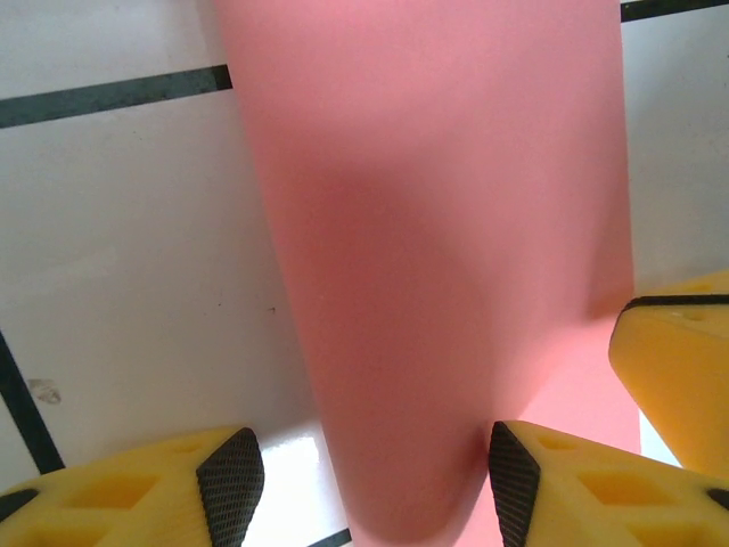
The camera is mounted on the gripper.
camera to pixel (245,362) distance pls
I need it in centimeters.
That's 8.8 cm.
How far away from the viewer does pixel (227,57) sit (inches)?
The camera is 3.0 in from pixel (227,57).
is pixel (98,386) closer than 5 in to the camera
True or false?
true
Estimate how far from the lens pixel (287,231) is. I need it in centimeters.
Somewhere near 8.3 cm.
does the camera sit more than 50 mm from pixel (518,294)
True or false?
true
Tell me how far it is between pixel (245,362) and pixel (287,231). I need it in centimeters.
About 2.7 cm.
